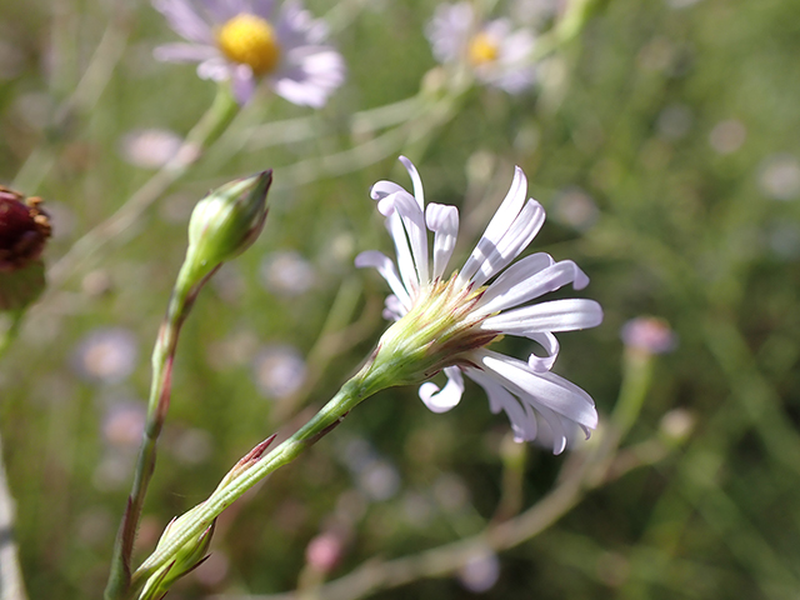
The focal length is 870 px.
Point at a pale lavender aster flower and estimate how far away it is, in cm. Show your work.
Location: (479, 309)
Endpoints: (384, 181), (586, 434)
Size in pixels = √((586 - 384)² + (434 - 181)²) = 324 px
Physical size ≈ 1.8 cm
Depth = focal length × physical size / size in pixels = 870 × 1.8 / 324 = 4.8 cm
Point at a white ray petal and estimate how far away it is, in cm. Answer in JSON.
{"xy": [546, 318], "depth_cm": 4.8}
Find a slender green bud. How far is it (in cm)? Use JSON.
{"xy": [226, 224], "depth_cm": 4.7}
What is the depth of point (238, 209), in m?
0.047
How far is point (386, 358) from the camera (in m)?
0.047
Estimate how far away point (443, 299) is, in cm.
5.0
